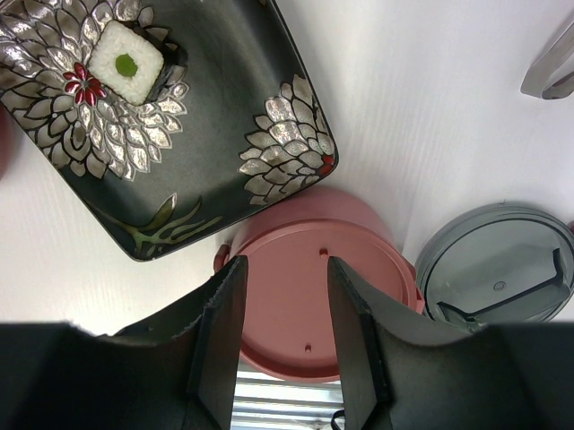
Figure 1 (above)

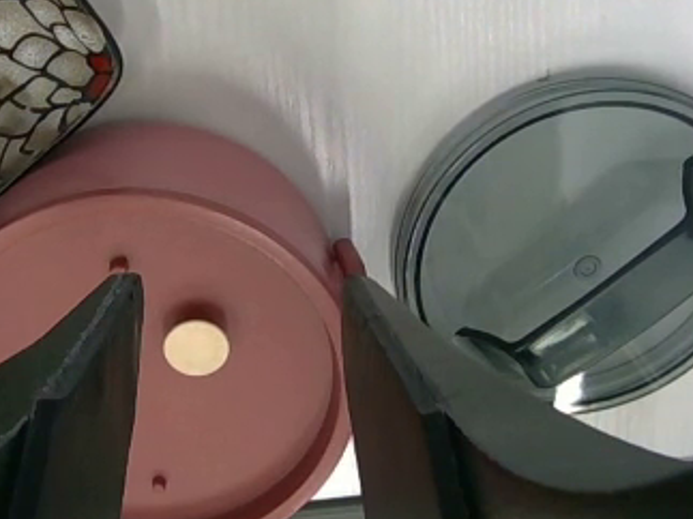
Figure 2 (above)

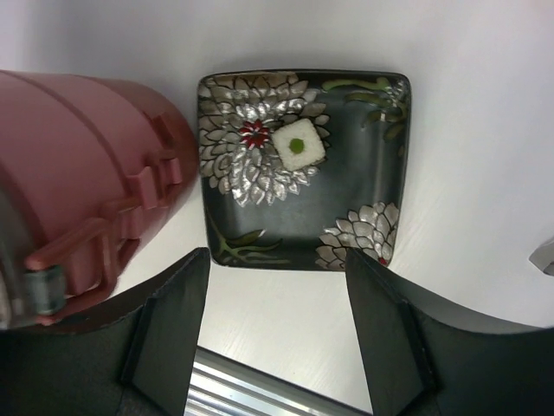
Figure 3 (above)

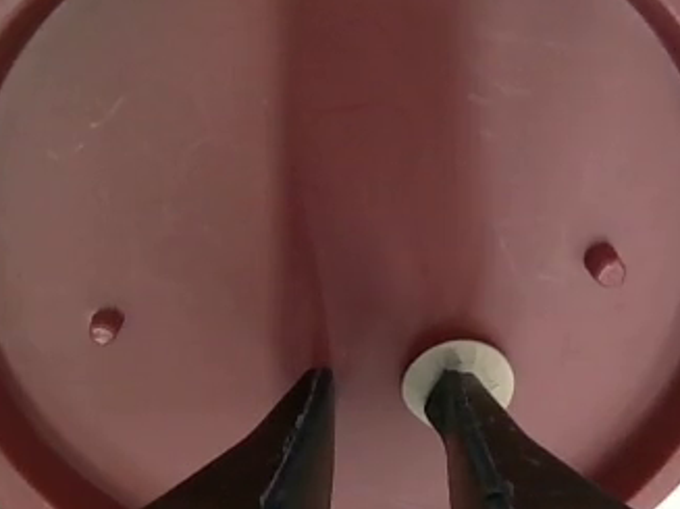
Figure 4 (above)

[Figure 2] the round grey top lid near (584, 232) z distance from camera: 33.2 centimeters
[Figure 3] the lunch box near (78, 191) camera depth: 15.4 centimeters
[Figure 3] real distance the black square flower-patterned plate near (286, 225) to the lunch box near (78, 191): 22.6 centimeters
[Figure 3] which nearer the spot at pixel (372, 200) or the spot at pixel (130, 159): the spot at pixel (130, 159)
